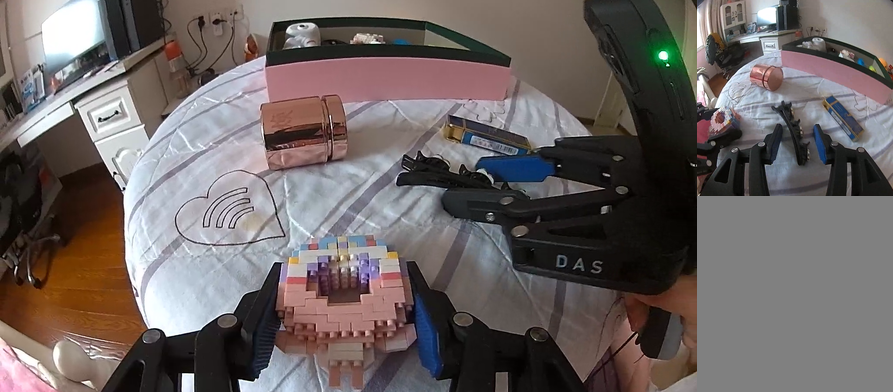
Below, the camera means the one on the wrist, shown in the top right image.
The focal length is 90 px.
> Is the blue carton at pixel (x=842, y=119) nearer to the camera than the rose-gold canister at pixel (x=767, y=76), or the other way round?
The blue carton.
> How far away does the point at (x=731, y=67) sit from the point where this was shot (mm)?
Approx. 1439 mm.
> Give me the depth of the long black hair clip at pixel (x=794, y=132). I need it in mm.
Approx. 101 mm.
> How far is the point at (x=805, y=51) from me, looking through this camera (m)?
Approx. 0.177 m.
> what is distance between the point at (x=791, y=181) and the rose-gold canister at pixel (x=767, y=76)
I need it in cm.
Approx. 14.6 cm.
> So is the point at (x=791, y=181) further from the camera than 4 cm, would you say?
Yes.
